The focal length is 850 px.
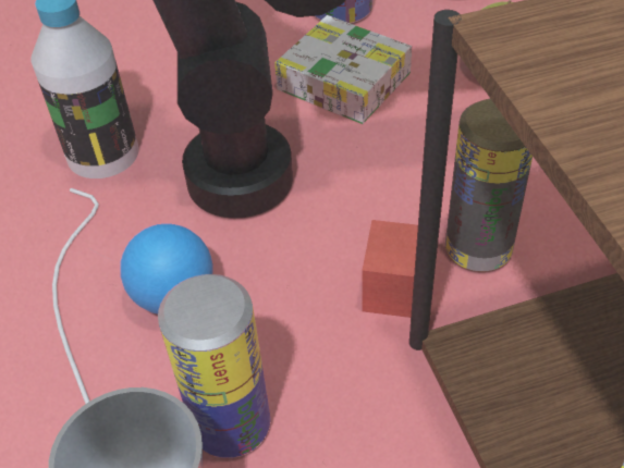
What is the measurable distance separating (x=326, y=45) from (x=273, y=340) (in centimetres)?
31.4

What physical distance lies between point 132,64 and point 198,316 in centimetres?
44.4

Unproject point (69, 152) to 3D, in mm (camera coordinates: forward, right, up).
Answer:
(727, -205, 68)

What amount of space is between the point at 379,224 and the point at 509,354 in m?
0.131

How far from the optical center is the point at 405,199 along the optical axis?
0.709 metres

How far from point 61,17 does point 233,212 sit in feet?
0.641

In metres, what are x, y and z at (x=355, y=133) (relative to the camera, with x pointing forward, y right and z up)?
(0.766, 0.039, 0.091)

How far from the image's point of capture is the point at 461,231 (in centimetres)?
62.7

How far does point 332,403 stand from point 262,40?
10.63 inches

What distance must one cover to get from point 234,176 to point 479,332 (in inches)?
9.07

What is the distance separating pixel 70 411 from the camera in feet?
1.933

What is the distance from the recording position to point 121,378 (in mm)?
605

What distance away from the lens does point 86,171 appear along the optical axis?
73.6 cm

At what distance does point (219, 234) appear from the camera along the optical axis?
0.692 metres

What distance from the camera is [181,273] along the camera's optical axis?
0.597 metres

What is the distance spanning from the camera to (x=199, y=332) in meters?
0.465

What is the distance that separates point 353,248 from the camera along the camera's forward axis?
2.218 feet

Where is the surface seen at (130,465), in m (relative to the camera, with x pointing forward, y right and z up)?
(0.519, -0.110, -0.140)
